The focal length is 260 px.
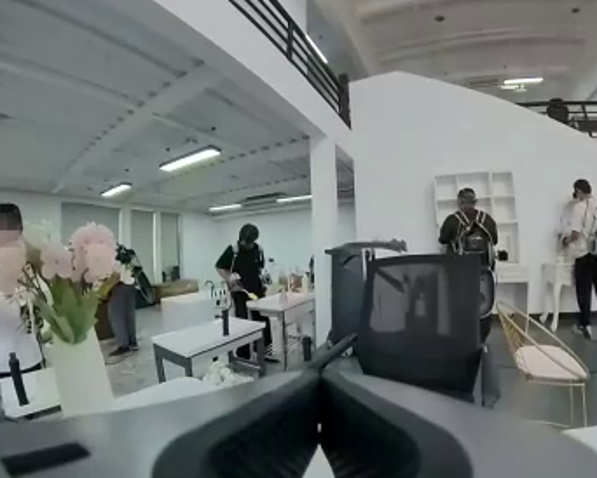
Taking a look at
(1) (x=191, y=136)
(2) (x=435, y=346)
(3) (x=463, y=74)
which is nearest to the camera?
(2) (x=435, y=346)

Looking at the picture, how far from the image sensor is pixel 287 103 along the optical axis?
2.44 meters

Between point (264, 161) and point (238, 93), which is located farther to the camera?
point (264, 161)

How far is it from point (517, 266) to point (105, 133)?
5.64 meters

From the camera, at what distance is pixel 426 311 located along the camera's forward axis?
939 mm

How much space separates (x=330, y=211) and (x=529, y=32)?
288.77 inches

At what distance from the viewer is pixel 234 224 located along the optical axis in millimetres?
8045

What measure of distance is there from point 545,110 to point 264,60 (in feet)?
20.95

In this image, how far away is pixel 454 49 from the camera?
5535 millimetres

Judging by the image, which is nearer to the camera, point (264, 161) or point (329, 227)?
point (329, 227)

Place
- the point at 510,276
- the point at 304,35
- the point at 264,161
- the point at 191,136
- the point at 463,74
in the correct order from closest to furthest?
the point at 510,276, the point at 304,35, the point at 191,136, the point at 264,161, the point at 463,74

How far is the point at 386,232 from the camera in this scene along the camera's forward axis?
364.2cm

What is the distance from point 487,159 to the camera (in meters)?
2.94

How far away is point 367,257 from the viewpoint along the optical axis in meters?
2.44

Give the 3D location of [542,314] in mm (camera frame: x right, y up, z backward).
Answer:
(3169, -999, -2570)

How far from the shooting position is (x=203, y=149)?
3.40m

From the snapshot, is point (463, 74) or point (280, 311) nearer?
point (280, 311)

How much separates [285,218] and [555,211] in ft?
20.09

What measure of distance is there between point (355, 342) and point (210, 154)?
10.543 feet

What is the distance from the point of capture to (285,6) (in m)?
2.95

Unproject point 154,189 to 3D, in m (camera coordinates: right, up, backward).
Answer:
(-3.449, 1.186, -5.903)

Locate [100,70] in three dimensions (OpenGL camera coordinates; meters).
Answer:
(-1.881, 1.569, -1.935)

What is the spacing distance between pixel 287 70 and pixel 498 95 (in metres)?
8.28
